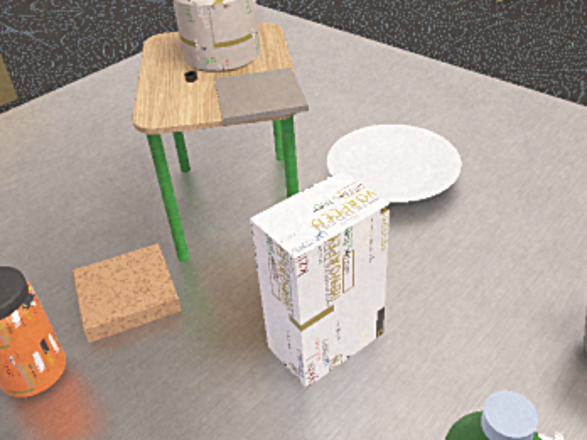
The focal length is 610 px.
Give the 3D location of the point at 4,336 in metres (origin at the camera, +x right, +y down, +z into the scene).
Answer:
(-0.246, 0.099, 0.525)

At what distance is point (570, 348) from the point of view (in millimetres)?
586

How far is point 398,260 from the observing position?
0.690m

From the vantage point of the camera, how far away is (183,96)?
0.615m

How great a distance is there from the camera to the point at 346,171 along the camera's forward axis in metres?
0.807

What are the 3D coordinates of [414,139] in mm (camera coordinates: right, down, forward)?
(171, -115, 849)

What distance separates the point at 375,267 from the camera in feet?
1.770

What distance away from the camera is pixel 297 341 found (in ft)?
1.755

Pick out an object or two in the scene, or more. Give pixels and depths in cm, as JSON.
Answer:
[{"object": "plate", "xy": [397, 160], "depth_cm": 82.7}, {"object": "jar", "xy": [216, 14], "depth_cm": 60.2}, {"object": "box", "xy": [323, 273], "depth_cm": 49.4}]

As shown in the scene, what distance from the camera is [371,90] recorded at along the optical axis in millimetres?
987

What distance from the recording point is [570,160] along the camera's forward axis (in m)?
0.809

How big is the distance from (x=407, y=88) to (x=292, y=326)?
0.580m
